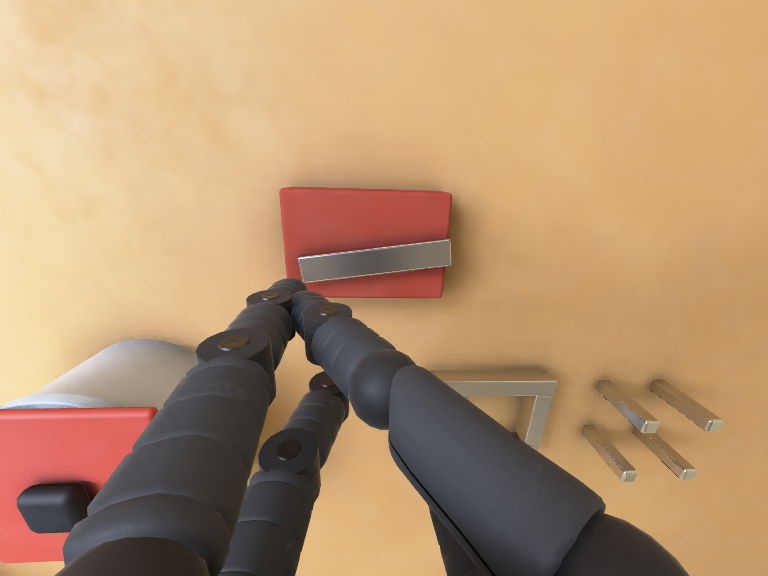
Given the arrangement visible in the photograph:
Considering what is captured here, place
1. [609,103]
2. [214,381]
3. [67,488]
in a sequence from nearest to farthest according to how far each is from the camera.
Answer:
[214,381], [67,488], [609,103]

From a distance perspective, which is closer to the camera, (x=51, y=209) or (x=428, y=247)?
(x=428, y=247)

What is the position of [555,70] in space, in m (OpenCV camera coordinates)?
(0.124, -0.157, 0.216)

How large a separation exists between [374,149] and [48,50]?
8.70 inches

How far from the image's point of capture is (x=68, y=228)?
236 millimetres

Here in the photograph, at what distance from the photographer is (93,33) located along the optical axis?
0.195m

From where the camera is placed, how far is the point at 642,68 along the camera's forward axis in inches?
8.62

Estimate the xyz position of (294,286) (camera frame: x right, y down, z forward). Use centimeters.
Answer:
(-3.7, -0.1, 12.4)

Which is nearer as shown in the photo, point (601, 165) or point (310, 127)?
point (310, 127)

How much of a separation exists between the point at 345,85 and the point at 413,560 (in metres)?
0.551

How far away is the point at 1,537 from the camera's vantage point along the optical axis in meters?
0.213

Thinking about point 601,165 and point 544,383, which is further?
point 544,383

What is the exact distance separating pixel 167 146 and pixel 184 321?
0.143 meters

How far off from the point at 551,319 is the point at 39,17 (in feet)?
1.446

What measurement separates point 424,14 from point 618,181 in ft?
0.643

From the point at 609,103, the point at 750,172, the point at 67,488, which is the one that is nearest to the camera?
the point at 67,488

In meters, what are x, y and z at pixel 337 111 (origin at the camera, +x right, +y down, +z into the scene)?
(-0.034, -0.128, 0.218)

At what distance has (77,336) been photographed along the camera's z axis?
0.878 ft

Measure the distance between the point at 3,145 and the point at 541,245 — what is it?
1.365 feet

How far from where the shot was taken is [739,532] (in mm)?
424

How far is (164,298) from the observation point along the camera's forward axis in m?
0.260

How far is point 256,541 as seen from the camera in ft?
0.221

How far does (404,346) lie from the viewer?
0.289m
